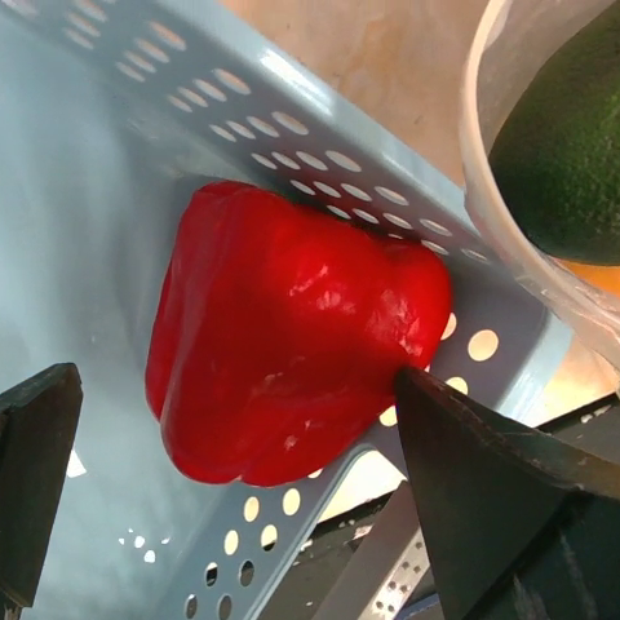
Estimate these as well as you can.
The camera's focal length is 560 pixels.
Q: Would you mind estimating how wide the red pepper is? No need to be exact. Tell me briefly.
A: Maybe 0.07 m.
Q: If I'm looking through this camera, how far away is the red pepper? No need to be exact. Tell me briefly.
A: 0.13 m or so.
